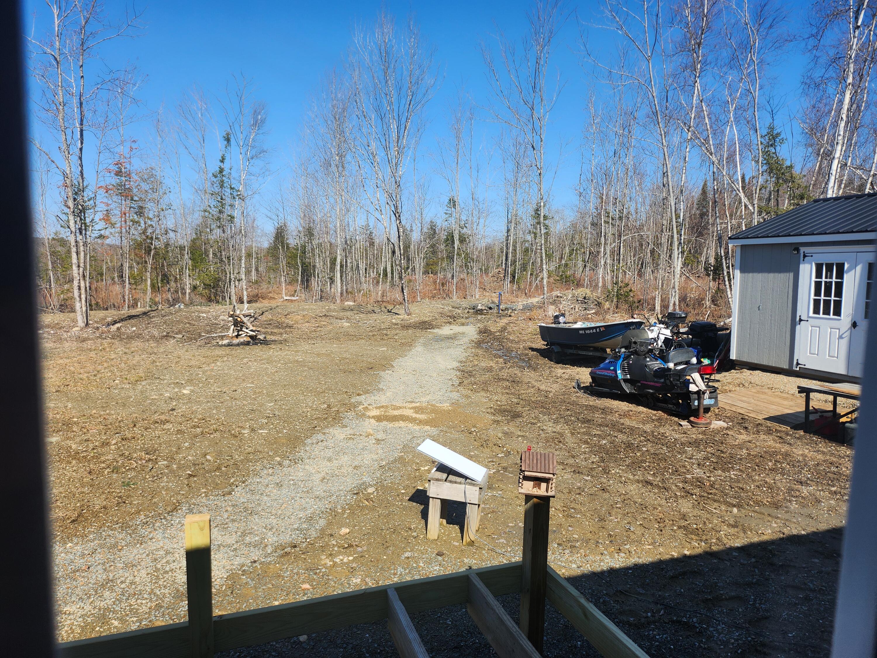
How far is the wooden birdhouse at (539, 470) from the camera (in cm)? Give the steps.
Endpoints: (536, 451), (536, 496)
Real size: about 22.2 cm
Size in pixels = 496 - 451 = 45 px
Focal length: about 610 px
Distance from the camera = focal length * real size / size in pixels = 610 * 22.2 / 45 = 300.9 cm
